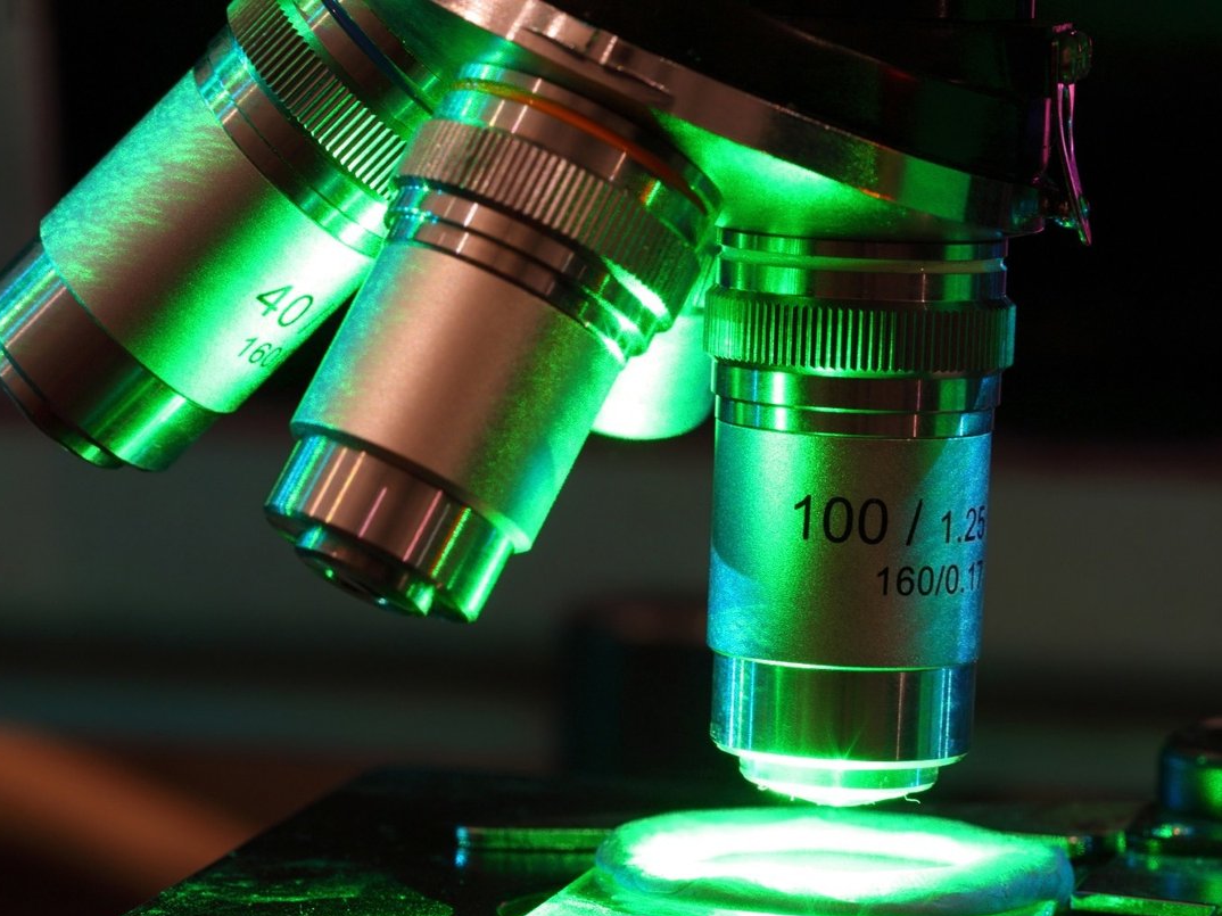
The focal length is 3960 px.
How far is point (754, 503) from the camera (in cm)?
32.1
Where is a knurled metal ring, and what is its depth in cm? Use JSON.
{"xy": [859, 333], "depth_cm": 31.2}
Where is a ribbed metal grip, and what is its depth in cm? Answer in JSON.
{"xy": [569, 200], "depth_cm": 29.5}
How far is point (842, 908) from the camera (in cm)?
32.8
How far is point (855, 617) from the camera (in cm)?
31.9
